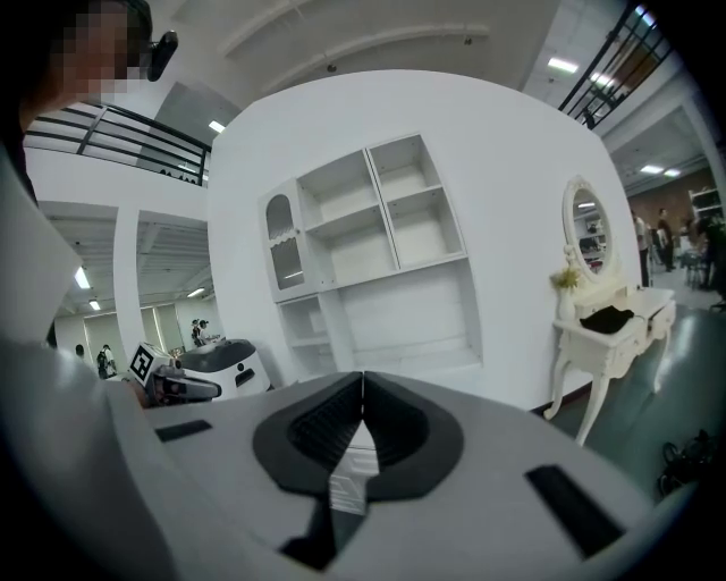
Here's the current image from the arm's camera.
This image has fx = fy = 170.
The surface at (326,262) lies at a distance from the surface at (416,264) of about 520 mm.
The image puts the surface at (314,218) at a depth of 934 mm.
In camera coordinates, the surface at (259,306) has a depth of 1249 mm.
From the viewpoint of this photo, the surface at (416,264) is 683 mm away.
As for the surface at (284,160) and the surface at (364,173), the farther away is the surface at (284,160).
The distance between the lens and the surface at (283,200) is 831 mm.
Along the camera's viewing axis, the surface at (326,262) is 966 mm out.
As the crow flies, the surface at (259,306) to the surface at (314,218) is 840 mm.
